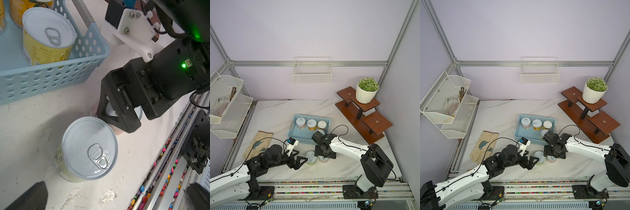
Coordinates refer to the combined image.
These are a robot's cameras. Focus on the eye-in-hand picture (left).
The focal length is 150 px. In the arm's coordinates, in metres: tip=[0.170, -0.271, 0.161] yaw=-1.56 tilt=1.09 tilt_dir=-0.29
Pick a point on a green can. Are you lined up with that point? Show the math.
Green can: pixel (89, 148)
Spot straight below the gripper: (67, 197)
Offset right in the picture ≈ 0.006 m
Offset up in the picture ≈ 0.049 m
Picture right, in the arm's axes = (cos(yaw), sin(yaw)) = (cos(-1.56), sin(-1.56)) = (0.011, -1.000)
Picture up, in the arm's axes = (-sin(yaw), cos(yaw)) = (1.000, 0.011)
Move = offset right × picture right + offset up × picture up = 0.006 × (0.011, -1.000) + 0.049 × (1.000, 0.011) = (0.049, -0.005) m
Goal = tip + move = (0.170, -0.271) + (0.049, -0.005) = (0.219, -0.276) m
Length of the move = √(0.049² + (-0.005)²) = 0.049 m
Lined up (within 0.02 m)? 0.049 ≥ 0.02, so no
